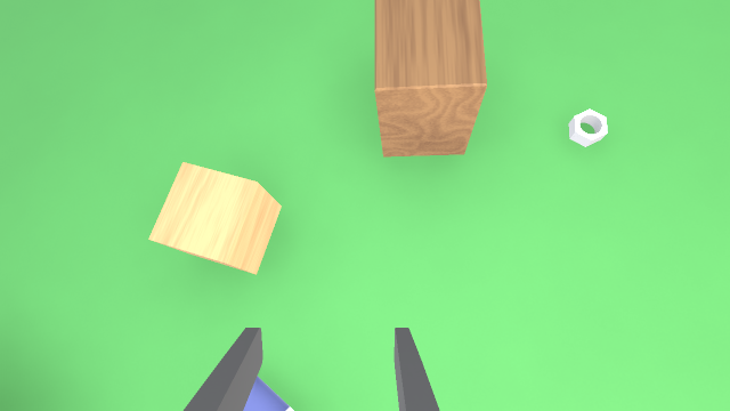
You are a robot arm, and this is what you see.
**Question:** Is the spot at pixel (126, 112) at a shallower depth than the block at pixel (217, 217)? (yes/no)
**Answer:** no

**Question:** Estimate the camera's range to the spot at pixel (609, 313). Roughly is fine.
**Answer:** 16 cm

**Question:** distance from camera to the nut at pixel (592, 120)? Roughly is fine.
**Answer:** 18 cm

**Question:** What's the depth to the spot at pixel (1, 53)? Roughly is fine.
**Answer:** 22 cm

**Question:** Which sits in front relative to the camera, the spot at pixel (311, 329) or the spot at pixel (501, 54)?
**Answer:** the spot at pixel (311, 329)

